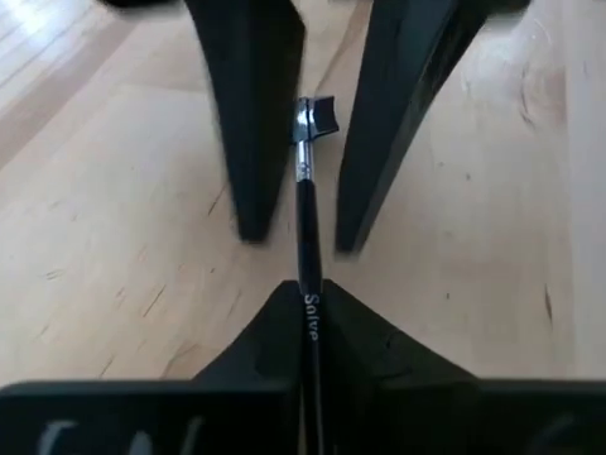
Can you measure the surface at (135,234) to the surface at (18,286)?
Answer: about 34 millimetres
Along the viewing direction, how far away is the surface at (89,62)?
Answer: about 161 millimetres
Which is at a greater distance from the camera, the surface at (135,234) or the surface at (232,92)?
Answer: the surface at (135,234)
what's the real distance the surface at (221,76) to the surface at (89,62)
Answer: about 108 millimetres
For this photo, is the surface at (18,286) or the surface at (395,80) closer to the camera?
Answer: the surface at (395,80)
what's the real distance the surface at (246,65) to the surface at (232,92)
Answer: about 6 millimetres
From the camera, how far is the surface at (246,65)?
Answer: about 86 millimetres
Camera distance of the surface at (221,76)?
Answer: about 87 millimetres
